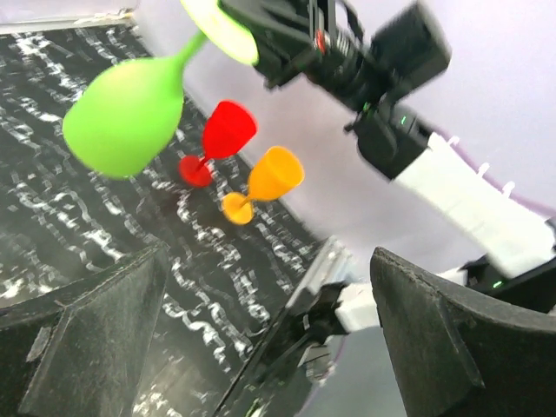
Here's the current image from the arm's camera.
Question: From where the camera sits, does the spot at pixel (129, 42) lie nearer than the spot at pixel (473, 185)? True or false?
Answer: False

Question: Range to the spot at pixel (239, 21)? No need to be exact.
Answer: I'd say 26 centimetres.

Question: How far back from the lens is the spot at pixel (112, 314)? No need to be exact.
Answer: That's 10 centimetres.

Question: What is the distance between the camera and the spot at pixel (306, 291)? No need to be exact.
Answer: 73 centimetres from the camera.

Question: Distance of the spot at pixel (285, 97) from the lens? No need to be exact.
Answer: It's 74 centimetres away.

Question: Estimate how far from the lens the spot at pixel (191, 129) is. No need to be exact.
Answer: Around 76 centimetres.

